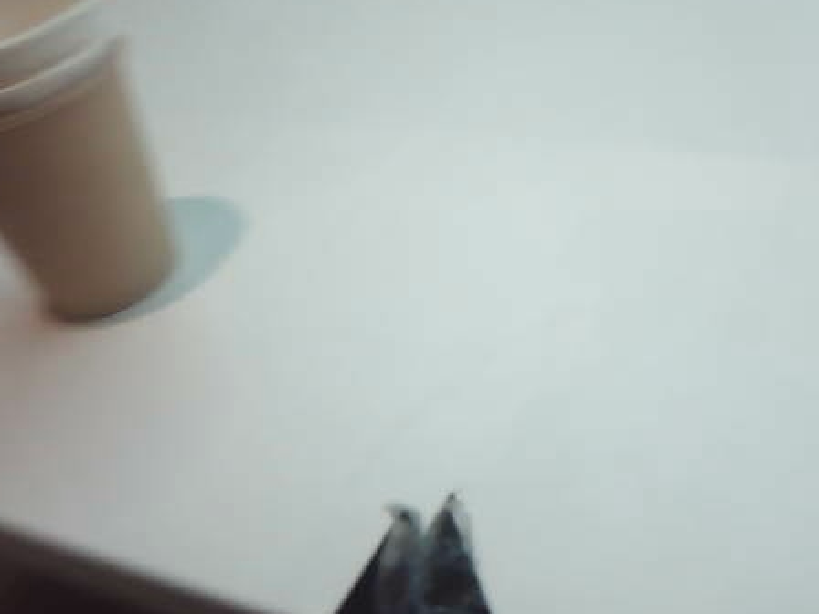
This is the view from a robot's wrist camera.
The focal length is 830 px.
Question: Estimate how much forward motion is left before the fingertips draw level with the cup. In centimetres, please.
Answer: 17.9 cm

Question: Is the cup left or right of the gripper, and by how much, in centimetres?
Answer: Left: 15.2 cm

